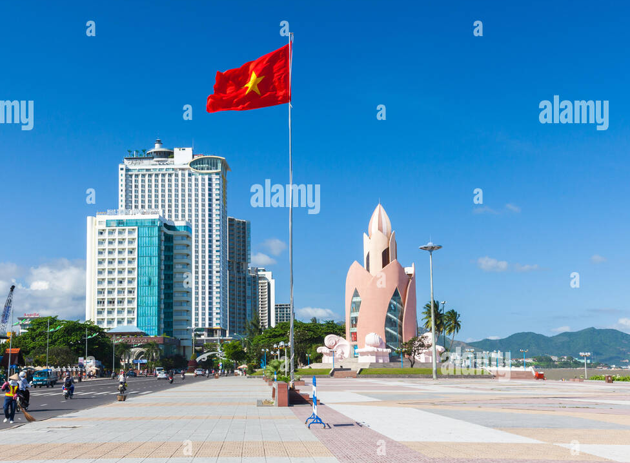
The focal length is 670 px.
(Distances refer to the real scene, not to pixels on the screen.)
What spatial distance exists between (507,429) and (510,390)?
89.0ft

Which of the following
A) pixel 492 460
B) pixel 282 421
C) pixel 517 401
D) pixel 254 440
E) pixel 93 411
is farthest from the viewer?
pixel 517 401

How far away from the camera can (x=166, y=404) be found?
2835 cm

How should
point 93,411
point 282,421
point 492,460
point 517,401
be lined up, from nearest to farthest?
1. point 492,460
2. point 282,421
3. point 93,411
4. point 517,401

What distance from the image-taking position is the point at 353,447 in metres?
13.4

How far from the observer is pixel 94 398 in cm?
3545

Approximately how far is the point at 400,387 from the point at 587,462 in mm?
36161

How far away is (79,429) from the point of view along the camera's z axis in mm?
17158

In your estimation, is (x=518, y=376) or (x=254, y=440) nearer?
(x=254, y=440)

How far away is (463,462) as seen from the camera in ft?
38.1

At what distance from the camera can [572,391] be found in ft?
140

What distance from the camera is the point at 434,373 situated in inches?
2251

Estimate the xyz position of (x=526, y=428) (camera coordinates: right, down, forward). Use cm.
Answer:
(546, 510, 1775)

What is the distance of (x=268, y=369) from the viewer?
1229 inches

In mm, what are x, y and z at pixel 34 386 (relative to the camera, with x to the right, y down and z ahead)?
(-22715, 12563, 53695)

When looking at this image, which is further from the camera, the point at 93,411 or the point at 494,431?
the point at 93,411

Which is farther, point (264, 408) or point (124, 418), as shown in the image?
point (264, 408)

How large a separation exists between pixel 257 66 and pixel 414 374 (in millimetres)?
56774

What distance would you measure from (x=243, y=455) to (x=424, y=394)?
26.3m

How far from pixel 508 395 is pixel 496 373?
145ft

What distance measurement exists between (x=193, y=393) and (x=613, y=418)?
24.4m

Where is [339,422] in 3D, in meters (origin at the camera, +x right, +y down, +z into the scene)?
(0.70, 5.41, 19.23)

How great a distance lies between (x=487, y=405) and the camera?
28.0 meters
